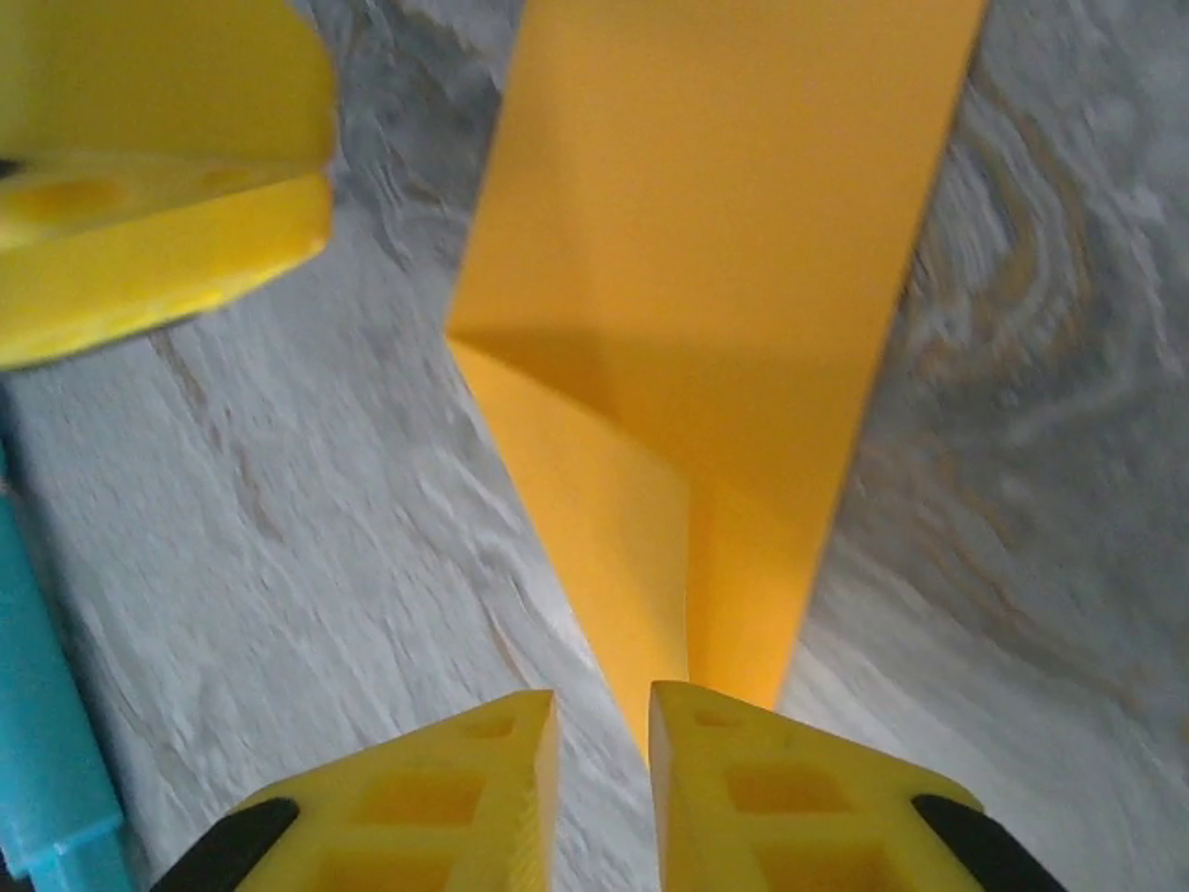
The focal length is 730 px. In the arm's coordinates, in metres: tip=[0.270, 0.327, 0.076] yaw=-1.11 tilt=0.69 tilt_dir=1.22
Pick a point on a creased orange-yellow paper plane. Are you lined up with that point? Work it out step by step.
Creased orange-yellow paper plane: pixel (712, 168)
Where the gripper would land if it went straight down: (749, 633)
Gap right in the image ≈ -0.004 m
Gap up in the image ≈ 0.093 m
Image right, in the arm's axes = (cos(yaw), sin(yaw)) = (cos(-1.11), sin(-1.11)) = (0.445, -0.896)
Image up, in the arm's axes = (-sin(yaw), cos(yaw)) = (0.896, 0.445)
Move = gap right × image right + gap up × image up = -0.004 × (0.445, -0.896) + 0.093 × (0.896, 0.445) = (0.082, 0.045) m
New position = tip + move = (0.270, 0.327) + (0.082, 0.045) = (0.352, 0.372) m
Distance to move = √(0.082² + 0.045²) = 0.094 m
Lined up (within 0.02 m)? 0.094 ≥ 0.02, so no
